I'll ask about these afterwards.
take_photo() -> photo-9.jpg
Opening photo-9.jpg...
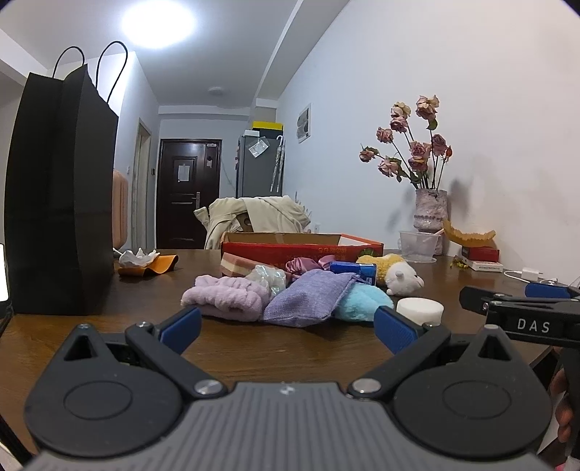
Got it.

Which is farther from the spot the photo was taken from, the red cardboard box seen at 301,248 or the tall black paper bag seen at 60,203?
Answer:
red cardboard box
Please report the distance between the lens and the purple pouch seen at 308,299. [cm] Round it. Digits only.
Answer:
29
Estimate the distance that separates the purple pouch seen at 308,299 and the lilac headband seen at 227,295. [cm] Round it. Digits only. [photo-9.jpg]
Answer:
9
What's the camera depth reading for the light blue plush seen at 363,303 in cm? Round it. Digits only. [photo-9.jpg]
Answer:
31
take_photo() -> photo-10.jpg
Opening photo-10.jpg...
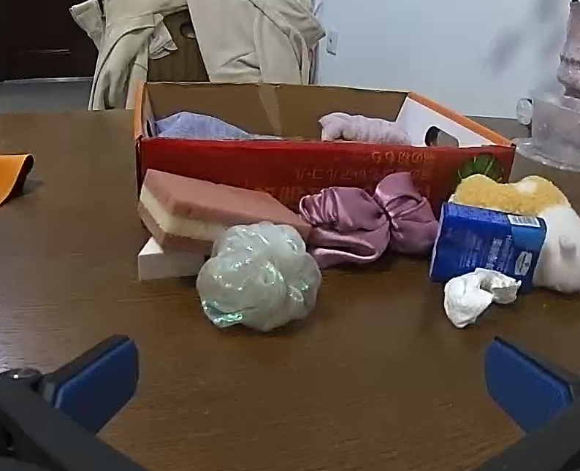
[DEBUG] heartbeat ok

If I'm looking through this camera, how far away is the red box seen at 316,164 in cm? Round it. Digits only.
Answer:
42
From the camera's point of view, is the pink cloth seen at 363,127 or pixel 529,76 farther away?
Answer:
pixel 529,76
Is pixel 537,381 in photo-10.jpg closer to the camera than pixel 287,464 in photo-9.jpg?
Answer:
No.
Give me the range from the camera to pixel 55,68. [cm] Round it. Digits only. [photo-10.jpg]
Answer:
434
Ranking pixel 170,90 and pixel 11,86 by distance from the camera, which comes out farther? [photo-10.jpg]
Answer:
pixel 11,86
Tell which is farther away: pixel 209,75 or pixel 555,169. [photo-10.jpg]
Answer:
pixel 209,75
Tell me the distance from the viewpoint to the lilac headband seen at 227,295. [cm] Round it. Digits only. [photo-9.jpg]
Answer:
30
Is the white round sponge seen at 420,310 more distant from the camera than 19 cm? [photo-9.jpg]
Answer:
Yes.
